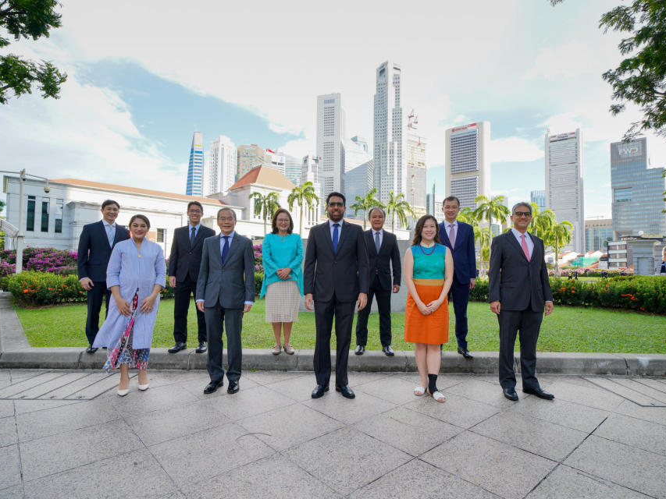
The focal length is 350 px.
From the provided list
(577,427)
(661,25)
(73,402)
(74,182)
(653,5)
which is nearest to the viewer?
(577,427)

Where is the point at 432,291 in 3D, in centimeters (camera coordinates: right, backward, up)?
(115, -402, -48)

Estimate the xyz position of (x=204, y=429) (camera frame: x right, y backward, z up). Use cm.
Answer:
(-114, -313, -160)

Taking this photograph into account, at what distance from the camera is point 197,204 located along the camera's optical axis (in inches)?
227

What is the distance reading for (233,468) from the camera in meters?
2.52

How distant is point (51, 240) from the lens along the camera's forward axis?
42501mm

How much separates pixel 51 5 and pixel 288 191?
55.7 meters

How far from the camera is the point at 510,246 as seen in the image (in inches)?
166

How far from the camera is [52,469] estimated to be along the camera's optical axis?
8.22ft

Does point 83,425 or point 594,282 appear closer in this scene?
point 83,425

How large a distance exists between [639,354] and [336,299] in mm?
4599

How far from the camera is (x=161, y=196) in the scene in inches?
1928

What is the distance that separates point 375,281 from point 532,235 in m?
2.24

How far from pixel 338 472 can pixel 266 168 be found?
224 ft

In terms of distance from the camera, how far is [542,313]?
4.15 m

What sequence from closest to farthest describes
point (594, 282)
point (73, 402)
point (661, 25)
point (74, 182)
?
point (73, 402), point (661, 25), point (594, 282), point (74, 182)

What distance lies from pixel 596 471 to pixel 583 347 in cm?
392

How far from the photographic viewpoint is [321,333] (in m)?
4.10

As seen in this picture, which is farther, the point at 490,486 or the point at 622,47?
the point at 622,47

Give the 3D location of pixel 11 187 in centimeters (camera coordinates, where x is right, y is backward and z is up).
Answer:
(-3806, -4208, 736)

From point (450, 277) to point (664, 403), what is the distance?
261 cm

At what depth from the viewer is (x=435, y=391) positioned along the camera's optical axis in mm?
3970

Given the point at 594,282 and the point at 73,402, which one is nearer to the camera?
the point at 73,402
